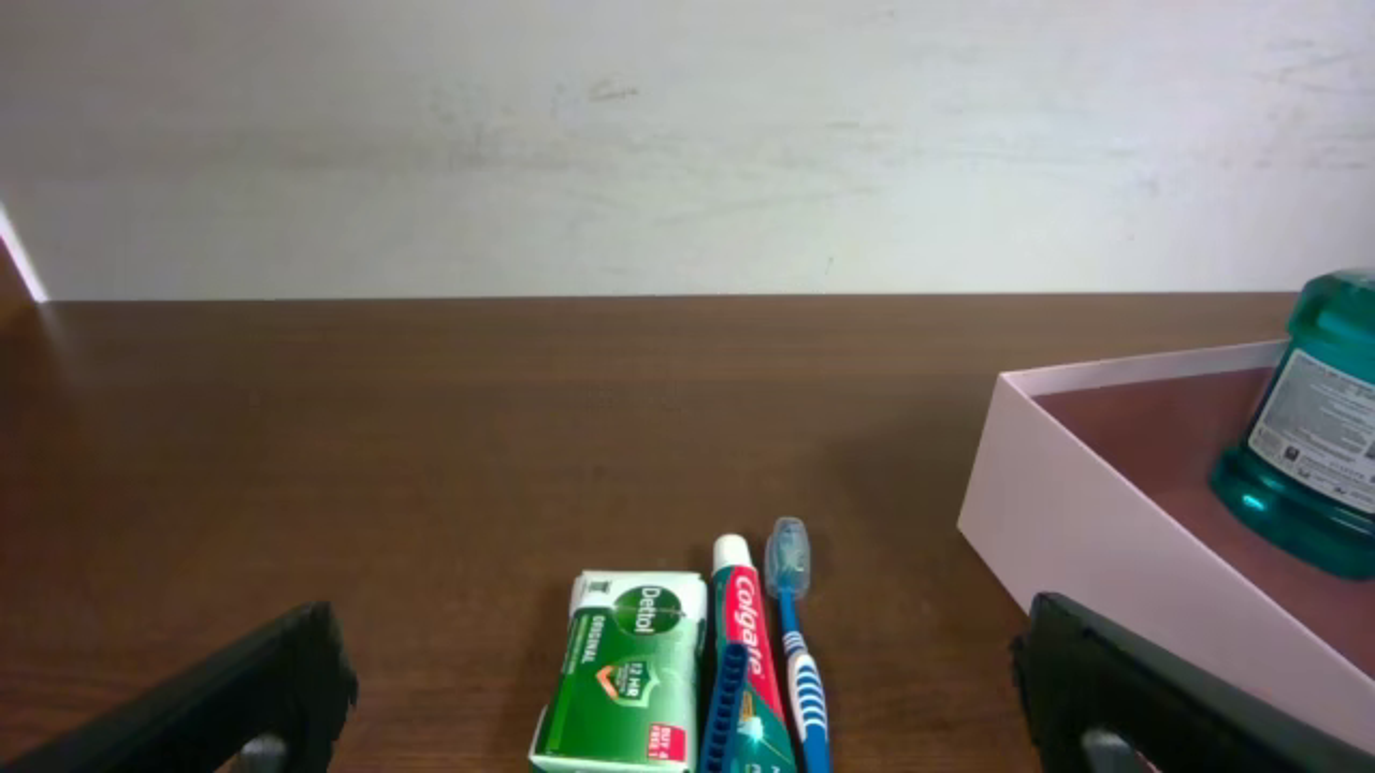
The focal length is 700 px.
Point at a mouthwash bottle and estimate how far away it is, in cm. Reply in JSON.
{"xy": [1296, 473], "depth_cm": 32.8}
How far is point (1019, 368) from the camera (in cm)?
51.2
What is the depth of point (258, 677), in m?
0.08
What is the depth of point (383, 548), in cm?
34.7
